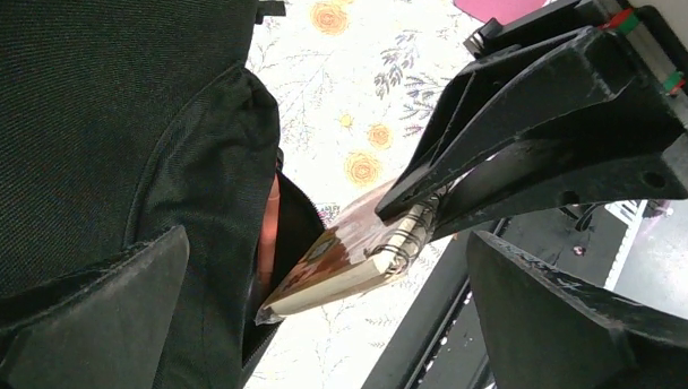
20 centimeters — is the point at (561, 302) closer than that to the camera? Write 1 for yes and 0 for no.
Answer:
1
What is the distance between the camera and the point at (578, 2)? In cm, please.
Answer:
about 16.5 centimeters
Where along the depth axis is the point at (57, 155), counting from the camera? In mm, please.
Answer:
about 160 millimeters
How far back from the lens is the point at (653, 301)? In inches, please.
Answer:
about 20.4 inches
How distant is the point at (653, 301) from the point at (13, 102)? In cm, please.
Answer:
about 58.6 centimeters
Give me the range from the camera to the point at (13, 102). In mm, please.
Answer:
about 133 millimeters
